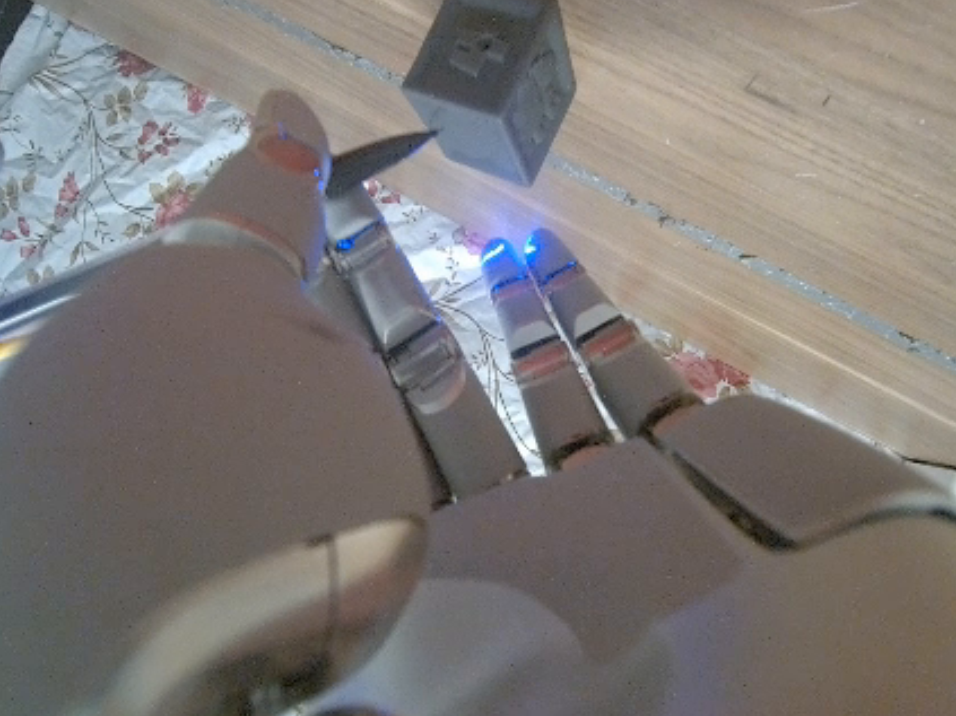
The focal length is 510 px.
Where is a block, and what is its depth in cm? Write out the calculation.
Position in the image: (489, 82)
Opposite edges: (424, 41), (569, 110)
Size in the image = √((569 - 424)² + (110 - 41)²) = 161 px
Physical size ≈ 7.4 cm
Distance from the camera = focal length · physical size / size in the image = 510 · 7.4 / 161 = 23.4 cm
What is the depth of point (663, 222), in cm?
34.3
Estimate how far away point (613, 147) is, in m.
0.29
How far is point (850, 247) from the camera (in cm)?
26.8
